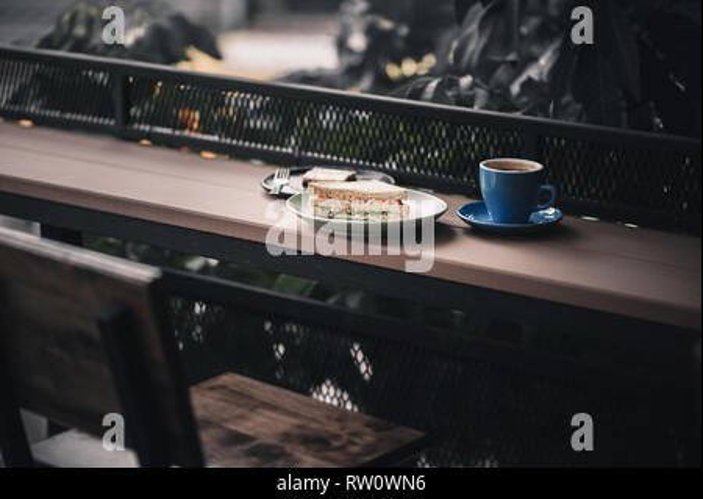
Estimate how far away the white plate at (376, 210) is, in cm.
242.4
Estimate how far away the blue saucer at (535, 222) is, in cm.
242.7
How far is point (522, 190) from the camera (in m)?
2.38
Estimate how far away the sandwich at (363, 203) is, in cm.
239.4
